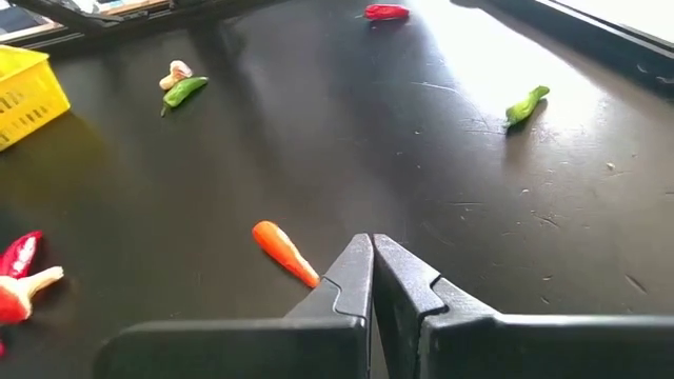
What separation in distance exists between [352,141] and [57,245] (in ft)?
0.741

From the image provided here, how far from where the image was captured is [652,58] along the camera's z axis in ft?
0.902

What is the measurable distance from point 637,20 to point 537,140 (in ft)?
0.585

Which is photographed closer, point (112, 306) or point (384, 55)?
point (112, 306)

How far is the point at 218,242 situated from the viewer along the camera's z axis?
223 mm

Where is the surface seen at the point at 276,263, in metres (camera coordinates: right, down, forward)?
(-0.040, 0.044, 0.207)

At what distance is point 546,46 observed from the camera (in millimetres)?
334

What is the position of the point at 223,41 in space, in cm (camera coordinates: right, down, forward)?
(-15.4, -19.2, 44.0)

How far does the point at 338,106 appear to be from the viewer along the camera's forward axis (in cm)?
30.8

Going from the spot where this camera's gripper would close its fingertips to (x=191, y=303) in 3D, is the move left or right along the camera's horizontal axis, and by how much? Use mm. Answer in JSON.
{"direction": "left", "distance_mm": 98}

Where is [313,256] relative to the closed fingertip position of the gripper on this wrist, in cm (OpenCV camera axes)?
(-2.9, 2.1, 9.8)

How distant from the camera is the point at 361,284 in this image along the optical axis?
71 millimetres

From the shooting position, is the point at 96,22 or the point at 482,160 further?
the point at 96,22

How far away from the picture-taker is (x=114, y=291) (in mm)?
208

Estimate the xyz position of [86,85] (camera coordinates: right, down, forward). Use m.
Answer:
(-0.306, -0.125, 0.405)

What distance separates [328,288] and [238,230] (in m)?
0.172

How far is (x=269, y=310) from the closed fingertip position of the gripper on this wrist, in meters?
0.105

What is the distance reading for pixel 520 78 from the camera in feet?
0.994

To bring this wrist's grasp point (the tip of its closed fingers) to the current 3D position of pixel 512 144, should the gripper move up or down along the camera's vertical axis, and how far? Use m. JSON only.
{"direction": "up", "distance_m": 0.052}

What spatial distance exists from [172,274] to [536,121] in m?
0.280

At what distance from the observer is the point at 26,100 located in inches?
12.92

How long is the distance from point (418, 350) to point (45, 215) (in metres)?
0.315

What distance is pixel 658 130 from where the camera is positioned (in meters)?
0.241

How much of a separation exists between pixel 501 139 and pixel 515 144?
0.011 meters

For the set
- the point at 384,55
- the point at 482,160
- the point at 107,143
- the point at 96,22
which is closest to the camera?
the point at 482,160

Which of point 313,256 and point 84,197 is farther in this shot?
point 84,197

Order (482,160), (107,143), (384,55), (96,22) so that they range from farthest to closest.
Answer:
(96,22) > (384,55) > (107,143) > (482,160)
